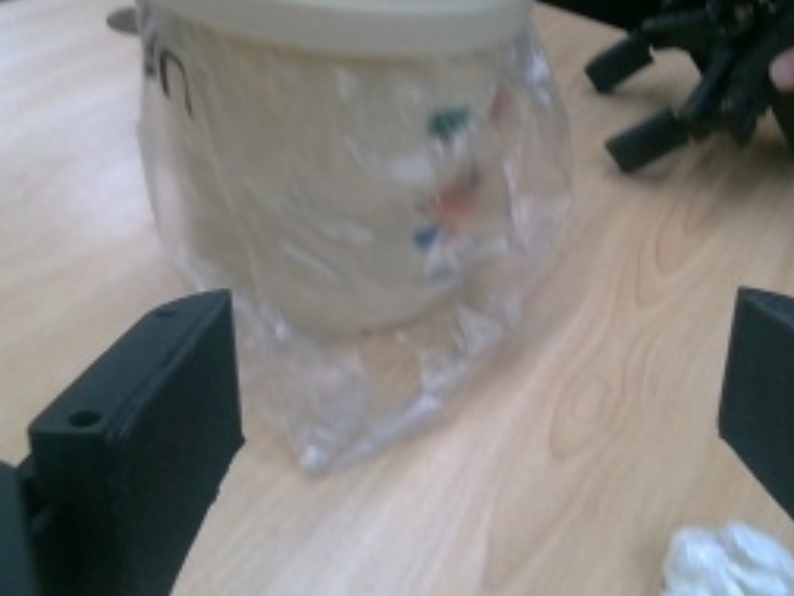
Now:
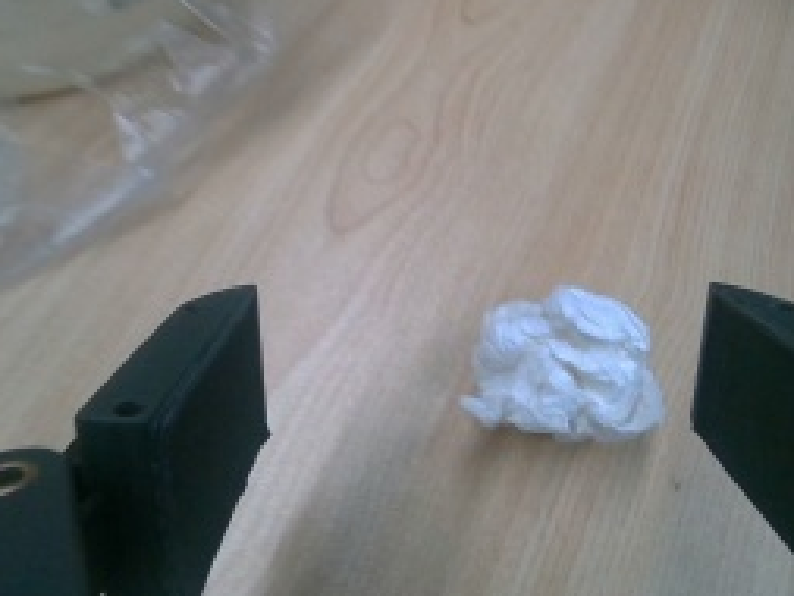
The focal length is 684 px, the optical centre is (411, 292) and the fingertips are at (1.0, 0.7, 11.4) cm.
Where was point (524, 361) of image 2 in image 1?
[706, 573]
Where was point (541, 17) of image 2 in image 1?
[695, 303]
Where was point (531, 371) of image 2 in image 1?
[711, 581]
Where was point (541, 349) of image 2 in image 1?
[719, 567]
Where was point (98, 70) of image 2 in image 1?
[410, 328]
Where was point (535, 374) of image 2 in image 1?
[714, 584]
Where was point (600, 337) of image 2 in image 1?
[762, 563]
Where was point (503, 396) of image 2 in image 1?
out of view
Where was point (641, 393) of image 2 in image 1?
out of view
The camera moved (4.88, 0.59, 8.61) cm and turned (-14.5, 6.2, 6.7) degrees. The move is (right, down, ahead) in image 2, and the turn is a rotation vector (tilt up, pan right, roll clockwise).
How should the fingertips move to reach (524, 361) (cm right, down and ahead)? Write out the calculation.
Same point in image 1: (706, 573)
Lens distortion: small
Corrected for the turn = (706, 573) rotated by (14.5, -6.2, -6.7) degrees = (625, 352)
Disparity in x = 625 - 524 = 101 px
Pixels from centre = 625 - 411 = 214 px
Depth = (focal length * move right - pixels from centre * move ahead) / disparity = (684 * 4.88 - 214 * 8.61) / 101 = (3337.92 - 1842.54) / 101 = 1495.38 / 101 = 14.8 cm
Right of the camera = (x - centre x) * depth / focal length = (524 - 411) * 14.8 / 684 = 2.4 cm
Down from the camera = (y - centre y) * depth / focal length = (361 - 292) * 14.8 / 684 = 1.5 cm
From the fingertips = (right, down, depth) - fingertips = (2.4, 1.5, 14.8) - (1.0, 0.7, 11.4) = (1.4, 0.8, 3.4) cm
Would the fingertips close on that exact spot? no
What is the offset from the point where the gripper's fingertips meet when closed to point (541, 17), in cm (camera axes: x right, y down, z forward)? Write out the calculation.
Same point in image 1: (695, 303)
Lens distortion: small
Corrected for the turn = (695, 303) rotated by (14.5, -6.2, -6.7) degrees = (609, 101)
Disparity in y = 101 - 17 = 84 px
Pixels from centre = 101 - 292 = -191 px
Depth = (focal length * move down - pixels from centre * move ahead) / disparity = (684 * 0.59 - (-191) * 8.61) / 84 = (403.56 - (-1644.51)) / 84 = 2048.07 / 84 = 24.4 cm
Right of the camera = (x - centre x) * depth / focal length = (541 - 411) * 24.4 / 684 = 4.6 cm
Down from the camera = (y - centre y) * depth / focal length = (17 - 292) * 24.4 / 684 = -9.8 cm
From the fingertips = (right, down, depth) - fingertips = (4.6, -9.8, 24.4) - (1.0, 0.7, 11.4) = (3.6, -10.5, 13.0) cm
Would the fingertips close on that exact spot? no
